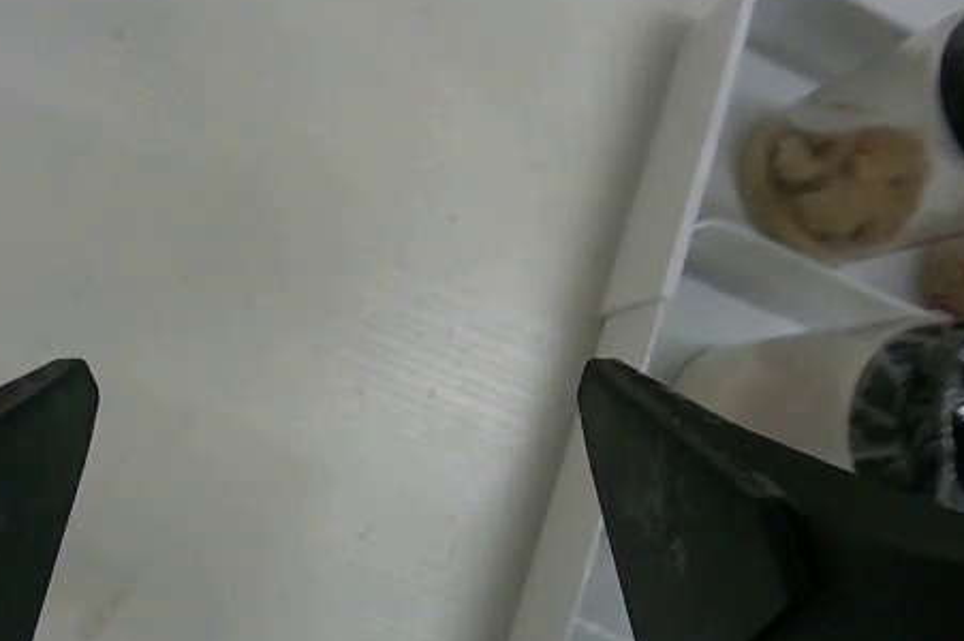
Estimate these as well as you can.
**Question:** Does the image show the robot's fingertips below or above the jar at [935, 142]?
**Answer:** Below.

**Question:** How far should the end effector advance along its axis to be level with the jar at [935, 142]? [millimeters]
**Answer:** 100 millimeters.

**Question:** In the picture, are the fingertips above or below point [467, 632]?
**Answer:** Above.

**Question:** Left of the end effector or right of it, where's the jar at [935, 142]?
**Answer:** Right.

